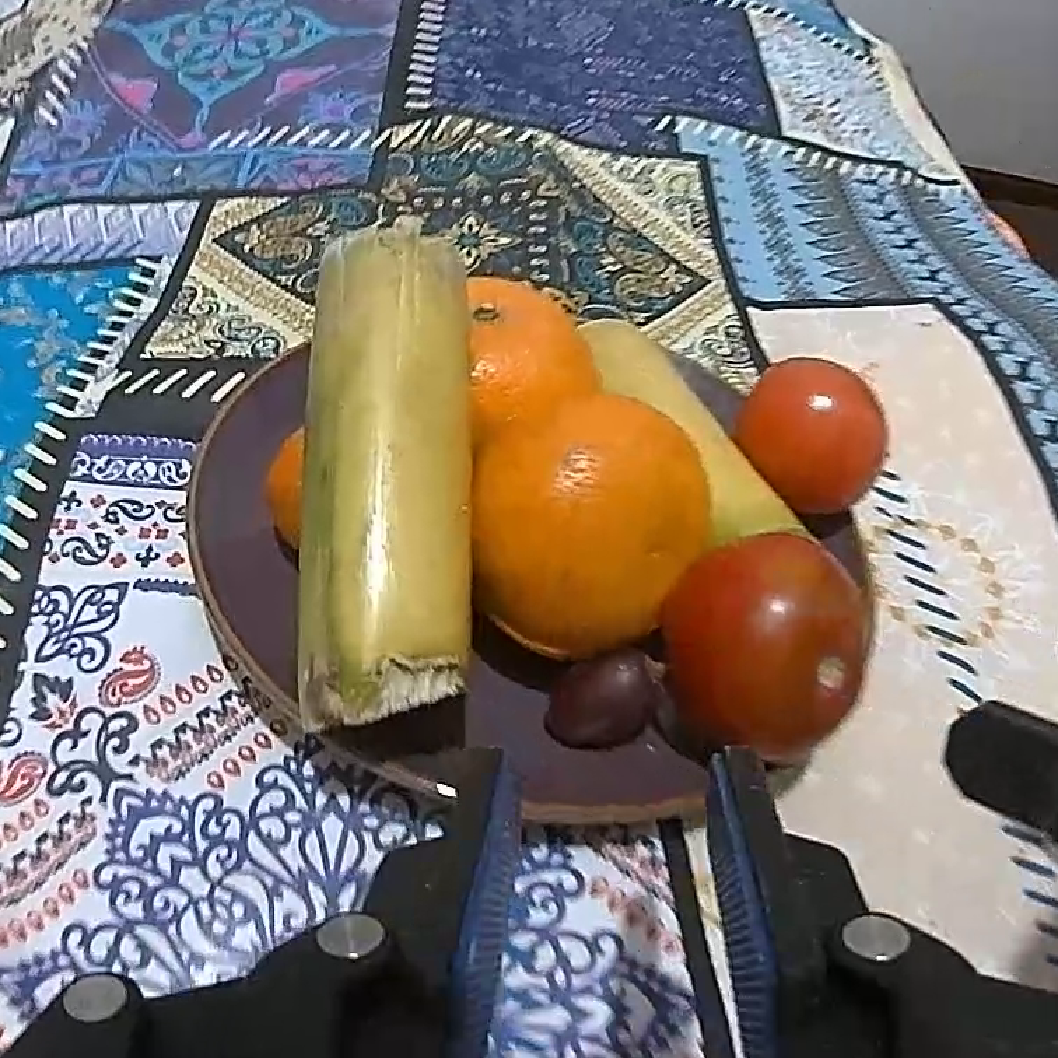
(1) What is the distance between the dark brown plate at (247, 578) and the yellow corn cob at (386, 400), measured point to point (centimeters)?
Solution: 6.3 centimeters
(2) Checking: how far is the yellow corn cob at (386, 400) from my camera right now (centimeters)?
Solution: 17.0 centimeters
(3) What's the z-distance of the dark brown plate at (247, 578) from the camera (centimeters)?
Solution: 19.7 centimeters
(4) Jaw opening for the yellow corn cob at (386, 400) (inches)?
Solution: 1.3 inches
